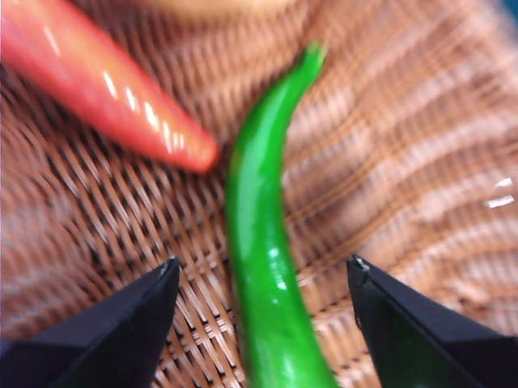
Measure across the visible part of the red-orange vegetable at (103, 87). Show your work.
Real size ≈ 3.1 cm
Opposite edges: (81, 119), (127, 54)
Size in pixels = sqrt((127 - 81)^2 + (119 - 54)^2) = 80 px
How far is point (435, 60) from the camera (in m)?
0.139
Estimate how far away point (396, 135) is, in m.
0.160
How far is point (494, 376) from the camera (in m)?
0.063
